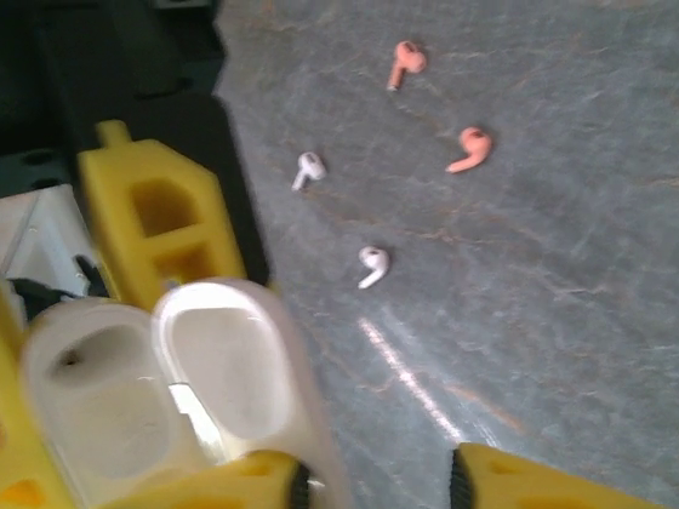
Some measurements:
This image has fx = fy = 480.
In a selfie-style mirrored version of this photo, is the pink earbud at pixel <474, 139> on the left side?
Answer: yes
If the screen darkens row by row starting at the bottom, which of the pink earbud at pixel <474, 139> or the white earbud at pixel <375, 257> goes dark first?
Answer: the white earbud
